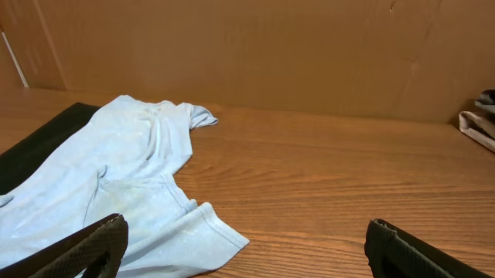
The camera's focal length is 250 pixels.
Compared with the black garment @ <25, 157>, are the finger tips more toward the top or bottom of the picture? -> The finger tips are closer to the bottom edge than the black garment @ <25, 157>.
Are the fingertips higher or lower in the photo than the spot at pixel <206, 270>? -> In the photo, the fingertips appear higher than the spot at pixel <206, 270>.
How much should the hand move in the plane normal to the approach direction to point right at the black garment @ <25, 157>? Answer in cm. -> The gripper should go 33 cm left and 11 cm down.
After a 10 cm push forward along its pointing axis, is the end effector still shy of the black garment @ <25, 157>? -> yes
